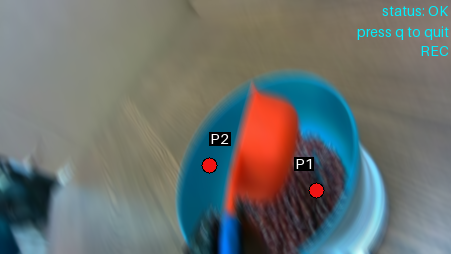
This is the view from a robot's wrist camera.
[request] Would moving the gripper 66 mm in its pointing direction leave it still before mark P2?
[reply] Yes.
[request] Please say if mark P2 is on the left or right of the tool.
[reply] Left.
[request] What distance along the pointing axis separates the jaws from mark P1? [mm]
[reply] Approx. 105 mm.
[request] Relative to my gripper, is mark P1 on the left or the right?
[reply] Right.
